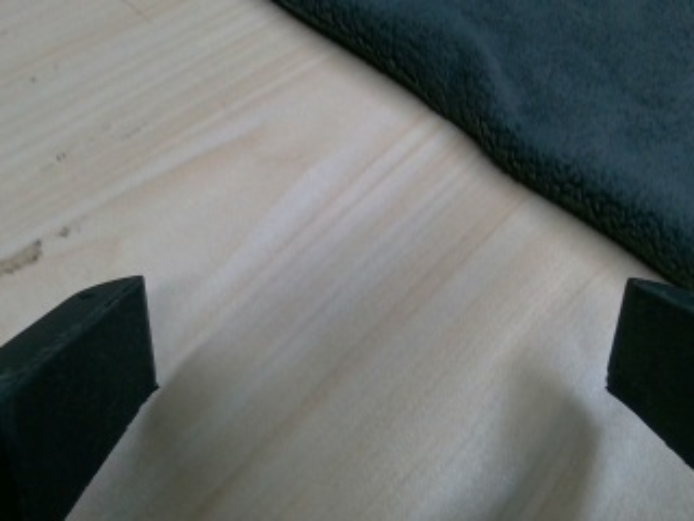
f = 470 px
> Tell which is farther away: the spot at [118, 209] or the spot at [263, 394].
the spot at [118, 209]
> Which sits closer to the camera, the spot at [528, 298] or the spot at [9, 105], in this frame?
the spot at [528, 298]
> what depth is the spot at [215, 92] at
Round it.
~6 inches
> In terms of distance to the camera, which is greater: the spot at [543, 283] or the spot at [226, 111]?
the spot at [226, 111]
